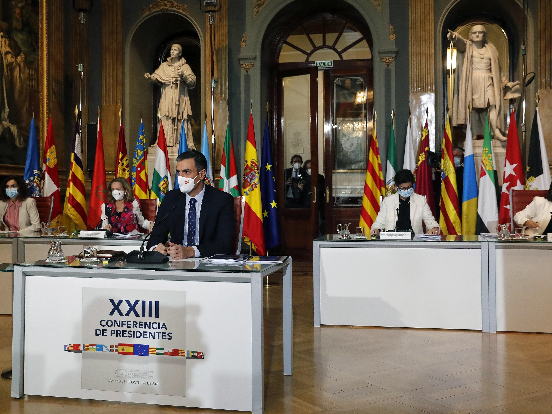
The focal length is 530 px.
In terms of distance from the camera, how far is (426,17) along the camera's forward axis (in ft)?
22.6

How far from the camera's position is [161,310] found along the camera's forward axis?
253 cm

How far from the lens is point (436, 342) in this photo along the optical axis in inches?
144

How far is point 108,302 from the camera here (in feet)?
8.46

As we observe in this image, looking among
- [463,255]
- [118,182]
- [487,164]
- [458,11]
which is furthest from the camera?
[458,11]

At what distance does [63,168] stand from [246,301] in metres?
5.91

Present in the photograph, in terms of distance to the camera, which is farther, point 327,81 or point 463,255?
point 327,81

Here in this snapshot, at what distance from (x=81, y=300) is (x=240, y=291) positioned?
0.82 meters

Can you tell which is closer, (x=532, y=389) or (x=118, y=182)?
(x=532, y=389)

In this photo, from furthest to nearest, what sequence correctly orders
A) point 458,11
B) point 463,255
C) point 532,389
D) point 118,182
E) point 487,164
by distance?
point 458,11, point 487,164, point 118,182, point 463,255, point 532,389

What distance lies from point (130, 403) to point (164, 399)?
21 centimetres

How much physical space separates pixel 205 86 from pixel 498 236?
4719 mm

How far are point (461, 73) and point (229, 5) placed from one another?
3.34 meters

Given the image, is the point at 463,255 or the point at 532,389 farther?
the point at 463,255

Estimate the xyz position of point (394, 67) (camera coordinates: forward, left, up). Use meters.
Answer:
(6.98, -1.58, 1.85)

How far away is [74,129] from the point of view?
22.3 feet

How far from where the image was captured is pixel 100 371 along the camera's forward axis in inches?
102

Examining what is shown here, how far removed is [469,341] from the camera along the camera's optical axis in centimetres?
367

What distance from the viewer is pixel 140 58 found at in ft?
26.2

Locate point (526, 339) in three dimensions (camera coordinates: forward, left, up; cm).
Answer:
(372, -178, -94)

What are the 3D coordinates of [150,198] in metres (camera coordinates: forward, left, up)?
(6.44, 1.54, 0.11)

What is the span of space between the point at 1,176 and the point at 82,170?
0.91 m

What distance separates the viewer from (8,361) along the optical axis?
10.9 ft
